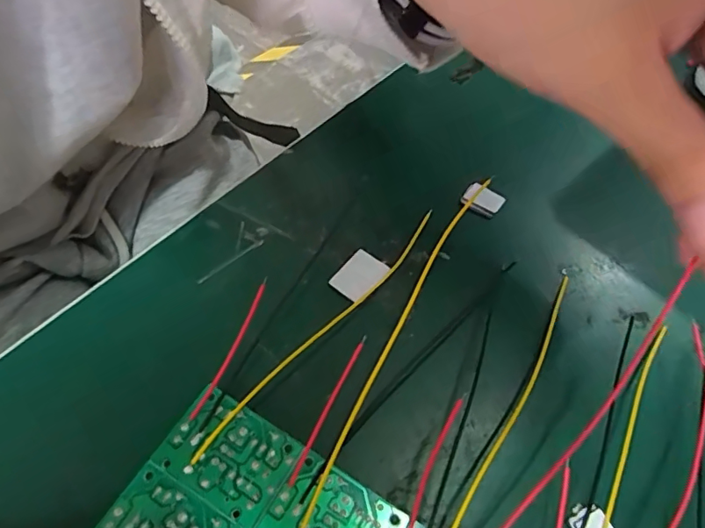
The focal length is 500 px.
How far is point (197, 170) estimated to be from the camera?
12.73 inches

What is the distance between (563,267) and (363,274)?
0.080 meters

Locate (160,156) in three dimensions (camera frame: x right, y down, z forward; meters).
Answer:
(-0.121, -0.068, 0.320)

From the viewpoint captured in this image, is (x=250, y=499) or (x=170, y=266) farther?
(x=170, y=266)

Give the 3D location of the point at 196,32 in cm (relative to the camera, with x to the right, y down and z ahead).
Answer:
(-6.1, -9.1, 19.8)

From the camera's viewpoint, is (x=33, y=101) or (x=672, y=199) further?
(x=33, y=101)

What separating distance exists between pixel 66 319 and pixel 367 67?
1.266 meters

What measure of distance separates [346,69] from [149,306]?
4.143 ft

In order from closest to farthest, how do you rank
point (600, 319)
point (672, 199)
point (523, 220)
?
point (672, 199)
point (600, 319)
point (523, 220)

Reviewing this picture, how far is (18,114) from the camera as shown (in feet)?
0.702

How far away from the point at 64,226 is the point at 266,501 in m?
0.242

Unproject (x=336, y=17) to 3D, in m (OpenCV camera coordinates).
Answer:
(-0.006, -0.097, 0.196)

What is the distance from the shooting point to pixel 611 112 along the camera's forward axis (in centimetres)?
12.4

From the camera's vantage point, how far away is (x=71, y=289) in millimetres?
305

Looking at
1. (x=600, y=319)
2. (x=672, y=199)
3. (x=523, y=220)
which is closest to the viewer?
(x=672, y=199)

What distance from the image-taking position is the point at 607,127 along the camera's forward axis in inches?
5.11

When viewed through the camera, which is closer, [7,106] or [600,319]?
[600,319]

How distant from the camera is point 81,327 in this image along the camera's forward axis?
175 millimetres

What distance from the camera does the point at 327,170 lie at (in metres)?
0.220

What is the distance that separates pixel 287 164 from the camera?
21.7 centimetres

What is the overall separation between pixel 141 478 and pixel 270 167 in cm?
12.9

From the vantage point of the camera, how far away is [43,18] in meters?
0.195

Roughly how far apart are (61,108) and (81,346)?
0.374ft
